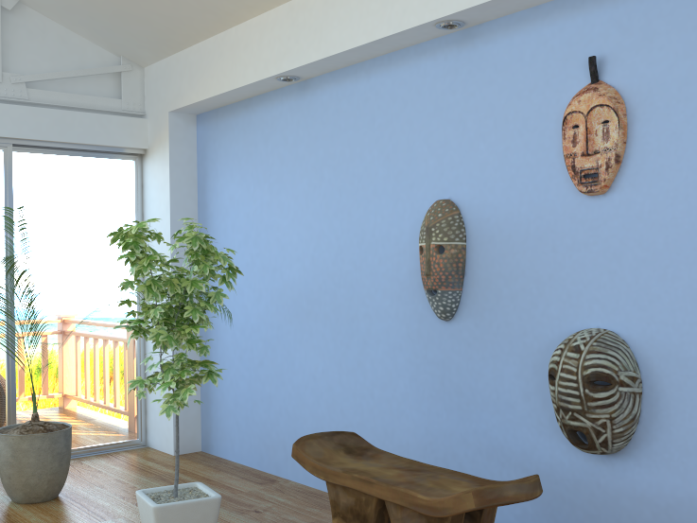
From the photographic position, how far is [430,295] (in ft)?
12.1

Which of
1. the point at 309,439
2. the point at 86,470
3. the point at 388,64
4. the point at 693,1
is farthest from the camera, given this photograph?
the point at 86,470

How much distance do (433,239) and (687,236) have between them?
111cm

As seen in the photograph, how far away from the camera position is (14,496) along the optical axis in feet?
13.9

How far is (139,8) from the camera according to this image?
190 inches

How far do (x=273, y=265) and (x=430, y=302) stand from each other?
1.36m

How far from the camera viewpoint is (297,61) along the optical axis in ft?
13.9

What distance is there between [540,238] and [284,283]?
180 cm

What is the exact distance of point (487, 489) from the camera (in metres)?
2.56

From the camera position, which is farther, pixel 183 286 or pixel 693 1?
pixel 183 286

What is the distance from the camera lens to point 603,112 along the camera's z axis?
3.04 meters

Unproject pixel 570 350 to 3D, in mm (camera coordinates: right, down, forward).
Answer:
(803, 321, 3037)

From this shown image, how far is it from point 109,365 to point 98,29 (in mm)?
2158

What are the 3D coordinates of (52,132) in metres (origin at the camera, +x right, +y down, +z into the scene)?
(-1.84, -0.80, 5.19)

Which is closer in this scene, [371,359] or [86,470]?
[371,359]

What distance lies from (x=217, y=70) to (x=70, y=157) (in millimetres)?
1236

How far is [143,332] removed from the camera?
11.2ft

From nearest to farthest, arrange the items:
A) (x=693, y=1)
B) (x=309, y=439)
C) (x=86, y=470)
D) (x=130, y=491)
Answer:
(x=693, y=1) < (x=309, y=439) < (x=130, y=491) < (x=86, y=470)

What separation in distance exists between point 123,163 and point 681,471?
4.05 metres

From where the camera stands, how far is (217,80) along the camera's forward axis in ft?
16.0

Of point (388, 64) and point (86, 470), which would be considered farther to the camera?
point (86, 470)

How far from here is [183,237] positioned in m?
3.52

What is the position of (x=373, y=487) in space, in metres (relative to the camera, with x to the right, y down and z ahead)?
(0.09, 0.79, 2.94)
